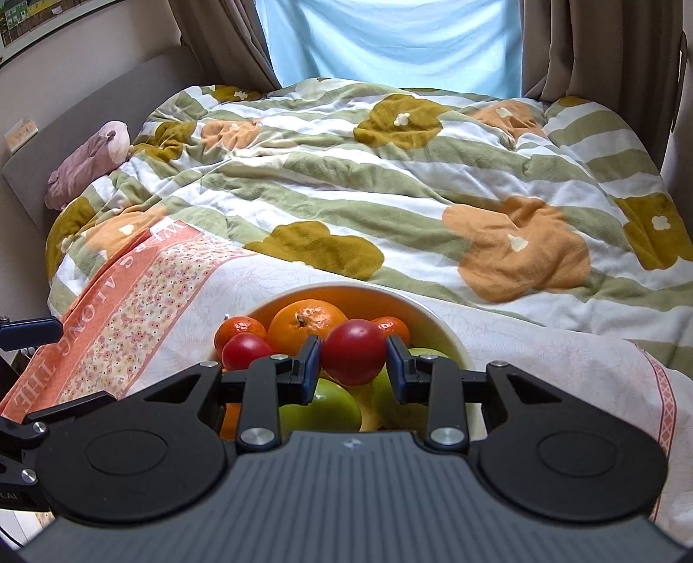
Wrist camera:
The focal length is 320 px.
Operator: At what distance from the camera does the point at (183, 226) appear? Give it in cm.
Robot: 44.4 cm or so.
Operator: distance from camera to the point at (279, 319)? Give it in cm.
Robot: The point at (279, 319) sits about 21.3 cm away.
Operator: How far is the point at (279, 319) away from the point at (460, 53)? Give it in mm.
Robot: About 1301 mm apart.
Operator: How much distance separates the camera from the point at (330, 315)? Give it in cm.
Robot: Roughly 21.0 cm from the viewpoint.
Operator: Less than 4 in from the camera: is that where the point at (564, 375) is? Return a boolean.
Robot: false
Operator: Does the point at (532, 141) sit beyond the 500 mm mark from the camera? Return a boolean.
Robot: true
